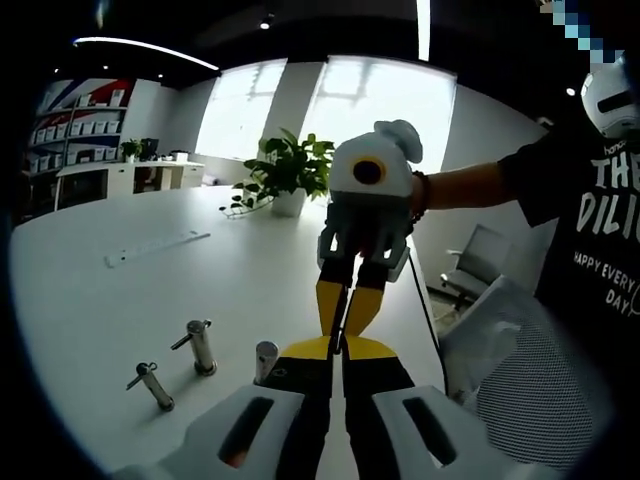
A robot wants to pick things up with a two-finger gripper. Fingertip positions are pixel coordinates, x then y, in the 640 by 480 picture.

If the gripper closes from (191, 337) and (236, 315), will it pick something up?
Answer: No

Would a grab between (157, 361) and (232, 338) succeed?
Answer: Yes

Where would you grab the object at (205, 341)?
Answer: [[170, 366], [218, 334]]

